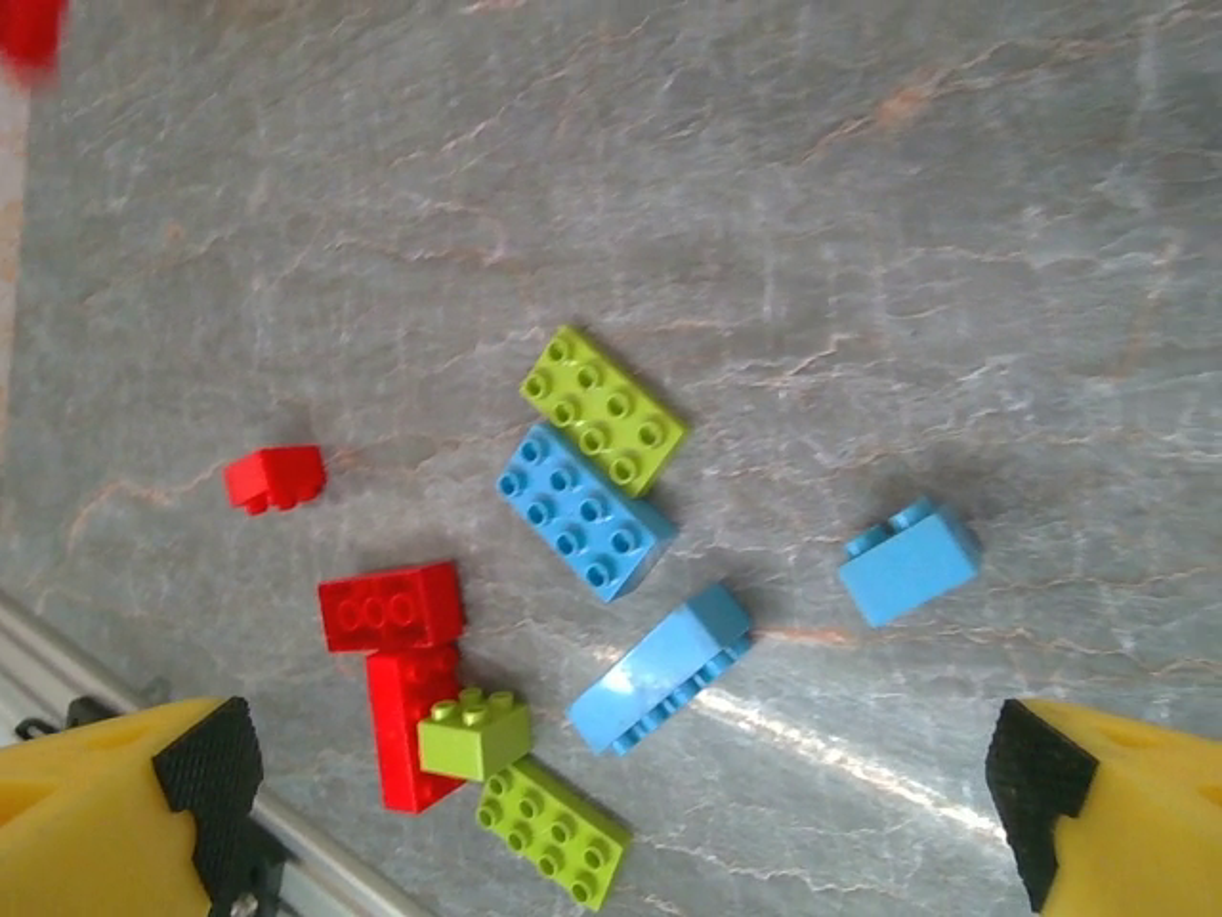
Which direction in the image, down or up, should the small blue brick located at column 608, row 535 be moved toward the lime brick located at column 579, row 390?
up
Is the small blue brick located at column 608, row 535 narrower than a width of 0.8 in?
No.
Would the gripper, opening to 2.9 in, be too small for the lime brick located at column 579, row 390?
No.
